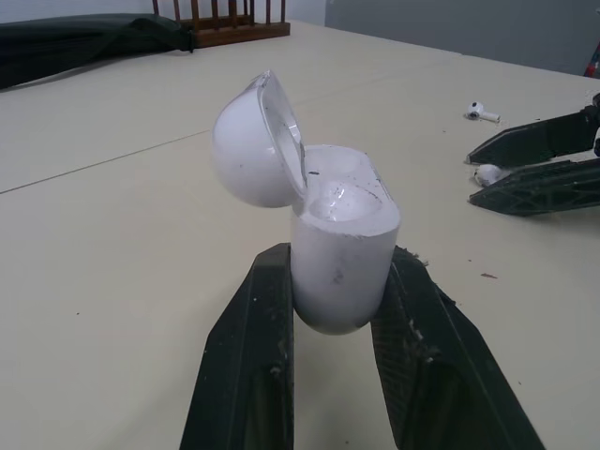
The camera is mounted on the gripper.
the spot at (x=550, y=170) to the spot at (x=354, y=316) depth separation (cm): 10.7
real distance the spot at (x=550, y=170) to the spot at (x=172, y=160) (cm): 21.3
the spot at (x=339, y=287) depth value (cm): 6.9
